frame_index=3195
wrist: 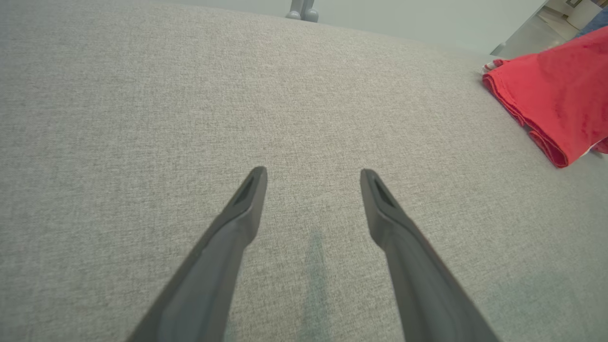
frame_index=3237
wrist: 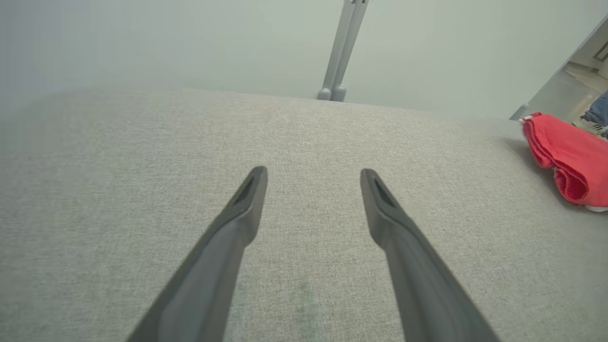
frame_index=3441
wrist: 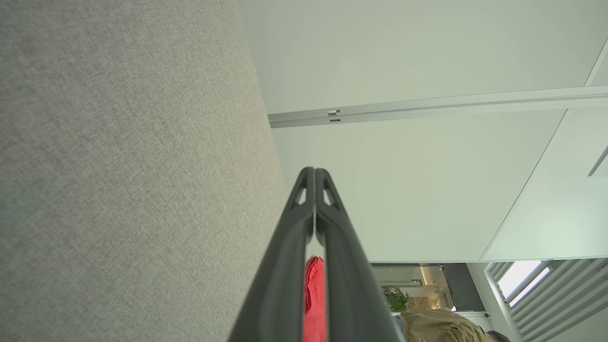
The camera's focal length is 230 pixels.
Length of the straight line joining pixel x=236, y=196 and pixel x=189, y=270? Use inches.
3.6 inches
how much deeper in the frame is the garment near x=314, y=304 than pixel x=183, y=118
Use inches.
11.5 inches
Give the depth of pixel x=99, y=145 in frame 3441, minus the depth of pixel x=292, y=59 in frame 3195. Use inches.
-4.6 inches
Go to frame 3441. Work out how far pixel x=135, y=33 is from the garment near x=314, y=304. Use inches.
20.5 inches
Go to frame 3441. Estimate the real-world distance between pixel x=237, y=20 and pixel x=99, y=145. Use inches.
9.8 inches
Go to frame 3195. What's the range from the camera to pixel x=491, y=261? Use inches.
7.0 inches
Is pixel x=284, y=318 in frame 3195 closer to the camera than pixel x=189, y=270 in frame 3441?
Yep
